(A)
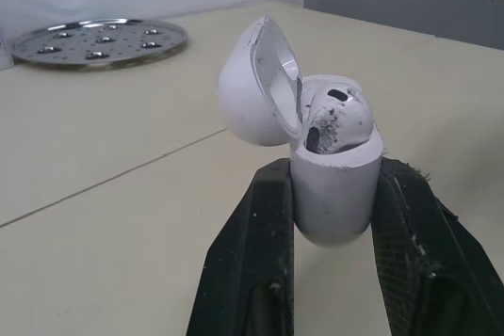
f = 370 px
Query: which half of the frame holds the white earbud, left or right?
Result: Right
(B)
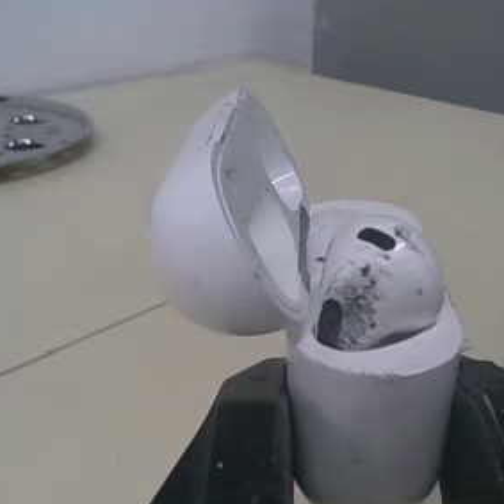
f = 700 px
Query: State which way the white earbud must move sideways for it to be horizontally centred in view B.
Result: Left
